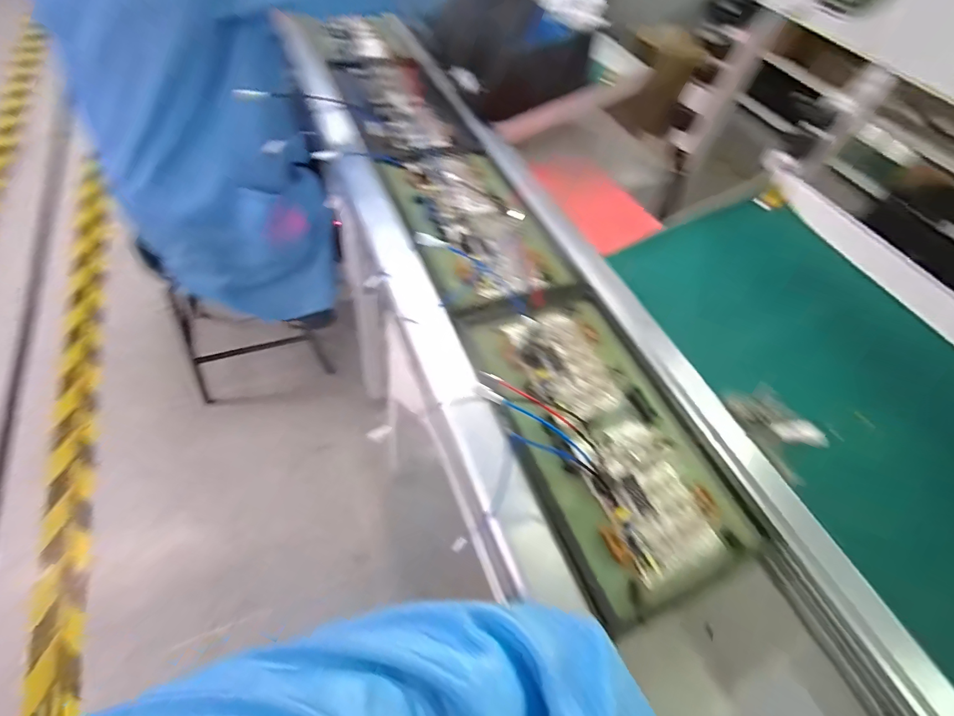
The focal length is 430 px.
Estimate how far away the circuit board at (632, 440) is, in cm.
45.6
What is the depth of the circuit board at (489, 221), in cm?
60.7
